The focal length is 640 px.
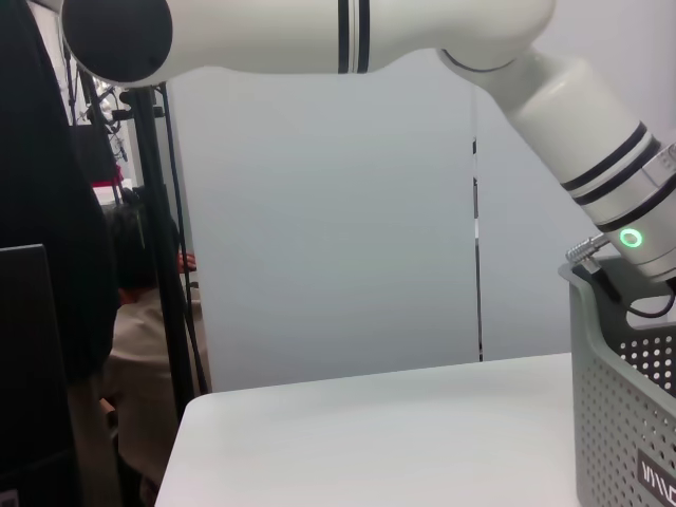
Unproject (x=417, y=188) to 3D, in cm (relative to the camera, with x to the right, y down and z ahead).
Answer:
(9.8, -9.1, 85.3)

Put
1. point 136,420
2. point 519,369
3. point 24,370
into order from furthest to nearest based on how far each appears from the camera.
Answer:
point 136,420, point 519,369, point 24,370

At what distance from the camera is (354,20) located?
1.249ft

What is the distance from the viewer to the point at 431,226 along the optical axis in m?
0.867

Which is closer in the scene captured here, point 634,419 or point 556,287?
point 634,419

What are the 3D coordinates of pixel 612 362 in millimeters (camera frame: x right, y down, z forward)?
(168, 67, 406)

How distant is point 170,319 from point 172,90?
0.439 meters

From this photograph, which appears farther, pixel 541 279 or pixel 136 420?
pixel 136 420

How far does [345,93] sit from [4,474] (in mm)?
570

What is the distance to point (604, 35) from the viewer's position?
78.6cm

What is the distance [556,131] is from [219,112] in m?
0.515

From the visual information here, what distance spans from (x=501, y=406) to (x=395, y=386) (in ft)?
0.420

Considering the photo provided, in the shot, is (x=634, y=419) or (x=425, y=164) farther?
(x=425, y=164)

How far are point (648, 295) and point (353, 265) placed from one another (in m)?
0.420

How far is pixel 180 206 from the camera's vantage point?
1.125m

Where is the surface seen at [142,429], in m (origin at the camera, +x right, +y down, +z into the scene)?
(-0.433, 0.371, 1.380)

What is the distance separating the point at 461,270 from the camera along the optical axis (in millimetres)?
884

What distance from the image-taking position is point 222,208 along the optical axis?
0.861 meters

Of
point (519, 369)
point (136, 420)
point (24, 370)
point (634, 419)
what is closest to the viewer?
point (634, 419)

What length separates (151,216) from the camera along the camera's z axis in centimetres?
107.4

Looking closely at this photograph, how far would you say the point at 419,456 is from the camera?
610 mm

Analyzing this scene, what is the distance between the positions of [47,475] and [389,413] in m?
0.355

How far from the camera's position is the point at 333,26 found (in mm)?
381
